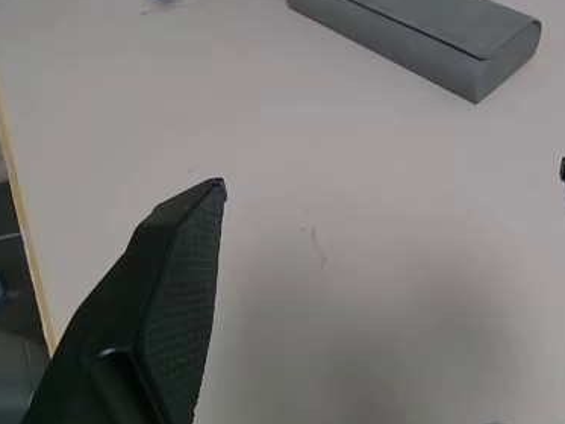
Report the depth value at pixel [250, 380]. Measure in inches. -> Pixel [250, 380] sits about 8.9 inches away.
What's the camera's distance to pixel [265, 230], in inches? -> Close to 10.7 inches.
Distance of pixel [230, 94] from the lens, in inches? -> Depth: 13.4 inches.
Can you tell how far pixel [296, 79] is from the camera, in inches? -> Somewhere near 13.4 inches.
